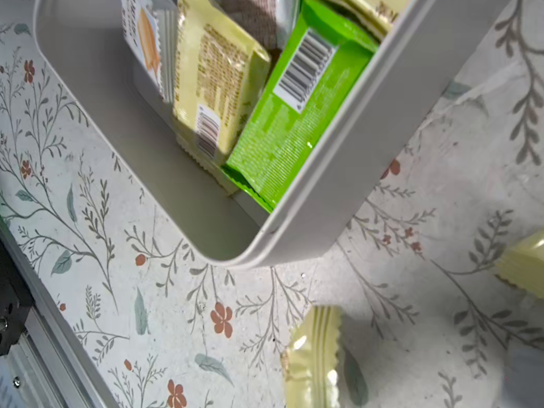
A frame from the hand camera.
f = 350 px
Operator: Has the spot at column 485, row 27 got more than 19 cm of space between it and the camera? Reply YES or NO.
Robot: NO
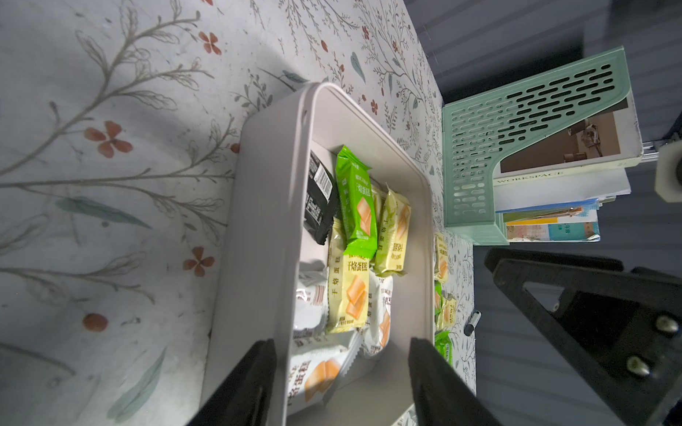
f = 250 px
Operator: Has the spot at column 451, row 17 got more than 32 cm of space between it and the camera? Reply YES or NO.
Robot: YES
